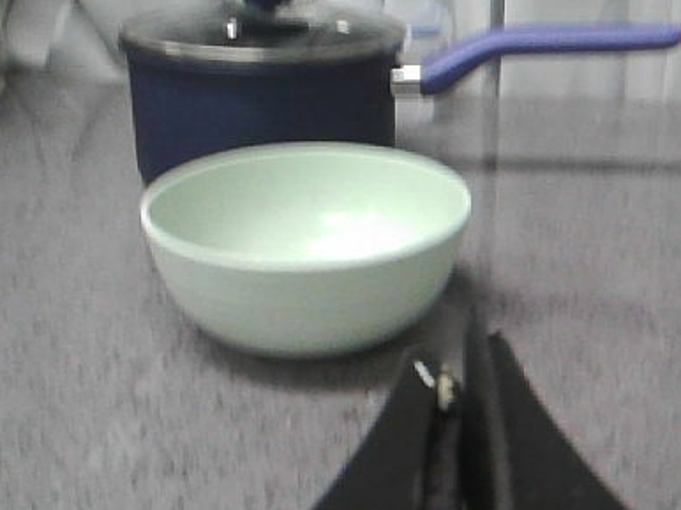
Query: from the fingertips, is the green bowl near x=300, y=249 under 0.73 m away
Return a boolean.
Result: True
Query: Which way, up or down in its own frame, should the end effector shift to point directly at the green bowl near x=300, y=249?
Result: Down
